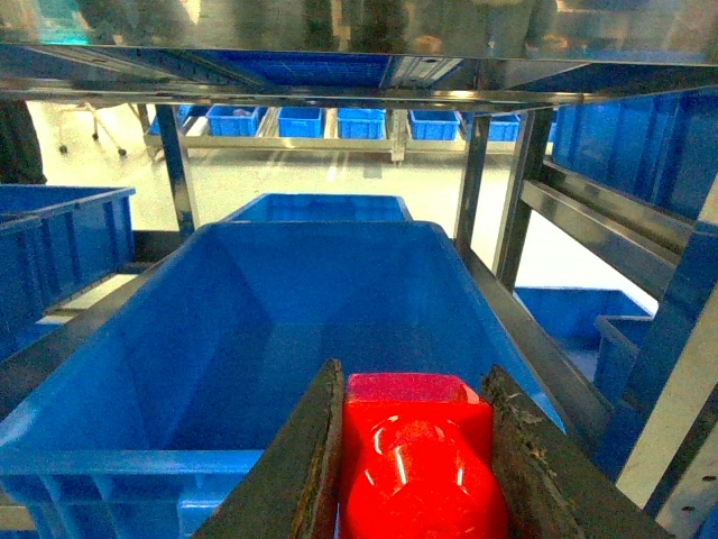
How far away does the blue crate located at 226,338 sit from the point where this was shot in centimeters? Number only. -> 63.8
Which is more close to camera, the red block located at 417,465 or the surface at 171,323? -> red block located at 417,465
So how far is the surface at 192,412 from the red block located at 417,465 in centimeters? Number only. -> 48.7
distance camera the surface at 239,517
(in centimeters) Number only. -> 6.1
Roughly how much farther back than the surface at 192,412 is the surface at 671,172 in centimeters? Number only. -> 9.6
